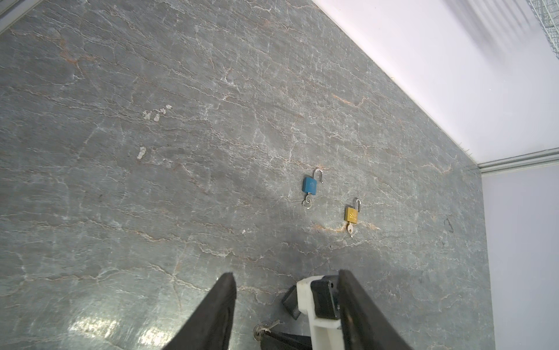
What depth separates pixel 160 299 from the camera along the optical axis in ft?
0.732

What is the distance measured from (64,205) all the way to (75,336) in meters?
0.119

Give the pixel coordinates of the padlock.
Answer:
(290,302)

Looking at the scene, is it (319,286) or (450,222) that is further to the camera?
(450,222)

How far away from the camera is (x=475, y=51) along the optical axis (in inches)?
19.08

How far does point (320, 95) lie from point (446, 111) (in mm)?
497

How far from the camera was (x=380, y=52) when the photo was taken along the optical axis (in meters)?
0.541

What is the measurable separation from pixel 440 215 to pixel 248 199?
54.5 centimetres

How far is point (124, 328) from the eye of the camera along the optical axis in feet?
0.673

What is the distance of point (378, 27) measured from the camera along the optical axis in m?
0.498

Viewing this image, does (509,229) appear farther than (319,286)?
Yes

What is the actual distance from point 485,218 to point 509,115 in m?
0.321

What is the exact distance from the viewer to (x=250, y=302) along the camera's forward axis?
0.266 m

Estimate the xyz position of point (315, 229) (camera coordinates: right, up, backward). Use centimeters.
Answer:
(5.5, -9.2, -33.8)

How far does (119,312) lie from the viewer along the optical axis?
20.6 centimetres

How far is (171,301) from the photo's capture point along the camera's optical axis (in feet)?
0.747

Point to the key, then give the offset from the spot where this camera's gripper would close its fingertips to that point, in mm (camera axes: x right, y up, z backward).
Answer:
[263,329], offset (-27, -148, -172)

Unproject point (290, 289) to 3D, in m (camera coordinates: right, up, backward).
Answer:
(0.010, -0.164, -0.295)

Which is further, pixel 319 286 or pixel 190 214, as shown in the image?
pixel 190 214
